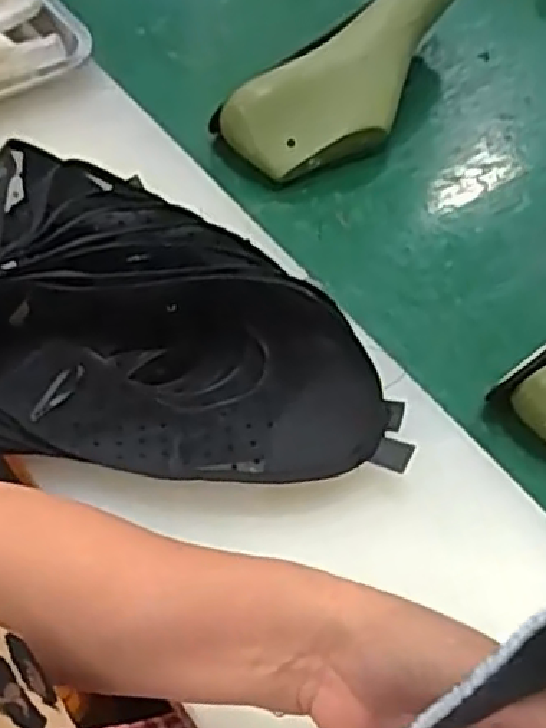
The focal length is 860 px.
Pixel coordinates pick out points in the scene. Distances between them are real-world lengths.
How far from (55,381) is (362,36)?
0.449 m

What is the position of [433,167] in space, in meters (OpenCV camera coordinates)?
(0.143, -0.165, 0.827)

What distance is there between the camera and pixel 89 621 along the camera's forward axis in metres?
0.333

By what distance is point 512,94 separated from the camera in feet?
2.929

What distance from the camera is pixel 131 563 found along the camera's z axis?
0.338m

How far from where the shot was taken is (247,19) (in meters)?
1.014

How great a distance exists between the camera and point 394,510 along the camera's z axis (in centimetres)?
52.6

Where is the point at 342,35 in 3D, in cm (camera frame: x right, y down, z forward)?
(6.0, -27.0, 81.9)

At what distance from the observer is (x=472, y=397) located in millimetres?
646

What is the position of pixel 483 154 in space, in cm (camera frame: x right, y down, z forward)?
(18.8, -17.6, 82.8)

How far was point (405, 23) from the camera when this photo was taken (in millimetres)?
822

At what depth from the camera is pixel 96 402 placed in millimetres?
538

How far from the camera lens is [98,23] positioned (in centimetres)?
96.0

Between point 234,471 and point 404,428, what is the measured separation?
113 mm

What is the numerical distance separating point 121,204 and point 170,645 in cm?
35.2

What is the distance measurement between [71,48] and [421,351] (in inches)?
15.98

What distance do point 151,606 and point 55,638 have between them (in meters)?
0.050
